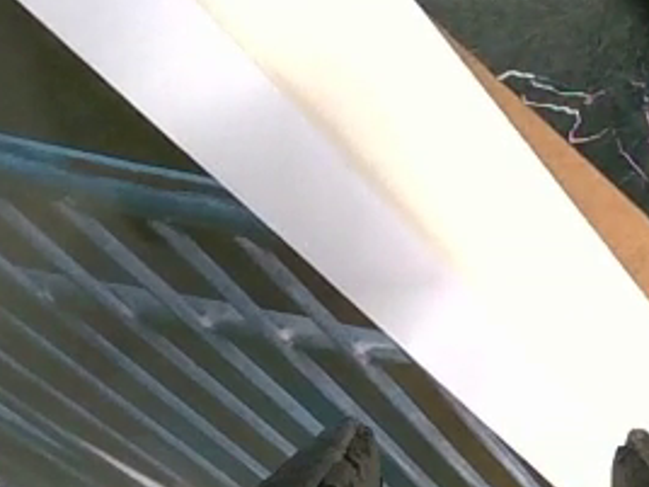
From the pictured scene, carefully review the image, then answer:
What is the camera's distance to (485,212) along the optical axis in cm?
16.3

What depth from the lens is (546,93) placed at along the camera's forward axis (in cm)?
15.7

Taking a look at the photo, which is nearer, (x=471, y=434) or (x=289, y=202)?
(x=289, y=202)

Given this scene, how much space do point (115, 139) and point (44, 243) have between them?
1.9cm

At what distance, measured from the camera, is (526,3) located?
0.485 feet

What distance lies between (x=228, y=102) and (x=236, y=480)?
73 millimetres

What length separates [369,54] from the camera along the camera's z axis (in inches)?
5.72

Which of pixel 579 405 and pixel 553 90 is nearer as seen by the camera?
pixel 553 90

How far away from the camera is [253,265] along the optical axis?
0.530ft

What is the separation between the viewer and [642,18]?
15.3cm

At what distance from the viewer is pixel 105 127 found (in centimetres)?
14.5

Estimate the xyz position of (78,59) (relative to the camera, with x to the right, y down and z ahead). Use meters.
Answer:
(-0.030, -0.023, 0.139)

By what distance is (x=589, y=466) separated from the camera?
0.205 m

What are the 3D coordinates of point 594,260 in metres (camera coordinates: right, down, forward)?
(0.046, 0.003, 0.174)

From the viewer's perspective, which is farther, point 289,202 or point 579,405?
point 579,405

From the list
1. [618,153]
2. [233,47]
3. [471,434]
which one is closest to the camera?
[233,47]

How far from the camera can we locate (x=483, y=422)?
0.191 m

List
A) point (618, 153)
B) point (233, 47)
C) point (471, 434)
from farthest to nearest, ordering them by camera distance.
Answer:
point (471, 434)
point (618, 153)
point (233, 47)

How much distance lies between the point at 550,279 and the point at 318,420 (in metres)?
0.047

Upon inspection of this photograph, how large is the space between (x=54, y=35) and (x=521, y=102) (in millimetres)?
65

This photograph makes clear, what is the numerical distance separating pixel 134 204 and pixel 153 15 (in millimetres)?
28

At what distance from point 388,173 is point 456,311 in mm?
31

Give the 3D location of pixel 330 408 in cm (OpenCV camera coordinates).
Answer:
(0.2, 2.9, 18.2)
